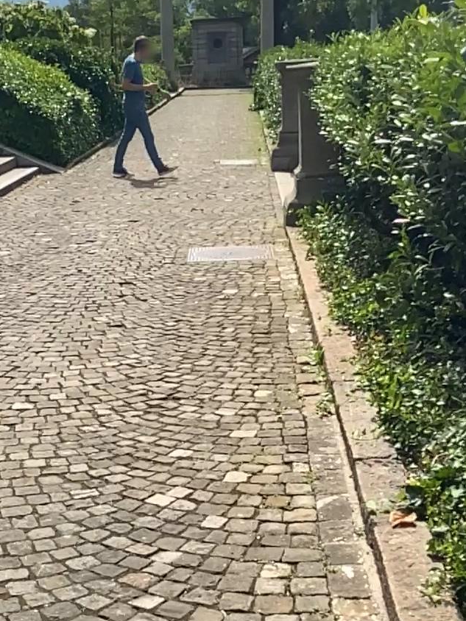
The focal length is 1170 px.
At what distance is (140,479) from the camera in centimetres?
411

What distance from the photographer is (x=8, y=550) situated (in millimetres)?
3533

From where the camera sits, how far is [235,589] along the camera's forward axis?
326 cm

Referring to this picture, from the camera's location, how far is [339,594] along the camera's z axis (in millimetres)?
3193

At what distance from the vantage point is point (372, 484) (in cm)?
397

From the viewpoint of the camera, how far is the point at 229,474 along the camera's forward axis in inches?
163
